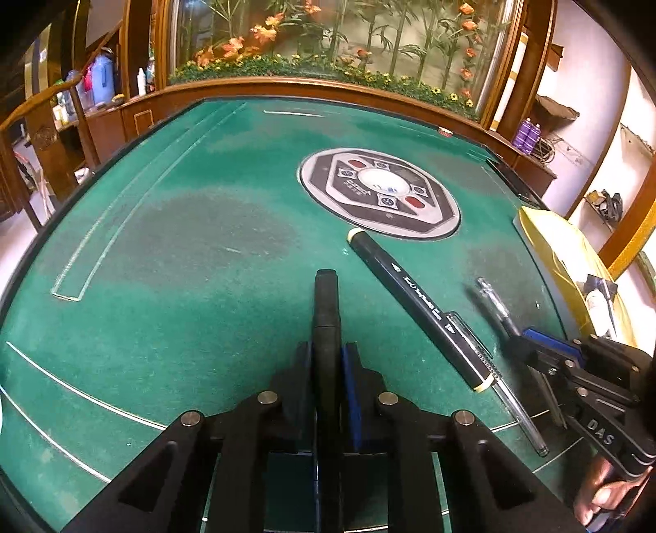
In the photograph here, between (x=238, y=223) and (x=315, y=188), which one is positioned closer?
(x=238, y=223)

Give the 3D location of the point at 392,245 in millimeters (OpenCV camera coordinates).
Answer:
(57, -31, 204)

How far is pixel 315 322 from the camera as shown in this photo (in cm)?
12.9

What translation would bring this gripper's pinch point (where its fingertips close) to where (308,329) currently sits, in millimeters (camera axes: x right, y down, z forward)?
(-9, -8, 17)

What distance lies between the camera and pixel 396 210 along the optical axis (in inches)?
9.37

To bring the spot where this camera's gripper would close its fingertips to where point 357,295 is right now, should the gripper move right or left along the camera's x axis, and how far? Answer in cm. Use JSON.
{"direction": "right", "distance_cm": 2.2}

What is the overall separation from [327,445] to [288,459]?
0.02 metres

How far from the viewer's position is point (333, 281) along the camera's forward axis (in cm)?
15.9

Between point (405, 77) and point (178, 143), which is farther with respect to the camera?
point (405, 77)

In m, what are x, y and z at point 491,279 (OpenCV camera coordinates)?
(0.159, -0.003, 0.202)

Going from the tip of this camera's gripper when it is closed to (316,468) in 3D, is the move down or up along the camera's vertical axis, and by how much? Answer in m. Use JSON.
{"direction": "down", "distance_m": 0.051}

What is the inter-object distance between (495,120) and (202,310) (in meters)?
1.81

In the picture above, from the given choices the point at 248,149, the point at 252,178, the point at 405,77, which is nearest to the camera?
the point at 252,178

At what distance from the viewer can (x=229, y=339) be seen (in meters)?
0.14

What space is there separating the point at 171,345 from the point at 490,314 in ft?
0.77

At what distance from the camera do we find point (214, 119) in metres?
0.37

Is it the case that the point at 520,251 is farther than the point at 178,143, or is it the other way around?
the point at 178,143

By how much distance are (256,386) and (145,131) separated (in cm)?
48.0

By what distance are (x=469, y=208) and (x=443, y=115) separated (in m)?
1.15

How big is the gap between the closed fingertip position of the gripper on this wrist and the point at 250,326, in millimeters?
46

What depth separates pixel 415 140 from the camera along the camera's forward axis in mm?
423

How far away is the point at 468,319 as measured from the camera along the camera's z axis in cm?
16.8

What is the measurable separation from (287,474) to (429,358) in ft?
0.35

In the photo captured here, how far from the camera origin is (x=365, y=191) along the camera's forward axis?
0.824 feet

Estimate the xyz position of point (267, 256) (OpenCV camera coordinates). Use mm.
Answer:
(-40, -19, 178)

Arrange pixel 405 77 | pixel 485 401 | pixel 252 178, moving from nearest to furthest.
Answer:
pixel 485 401 → pixel 252 178 → pixel 405 77

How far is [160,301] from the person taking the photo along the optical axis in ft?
0.47
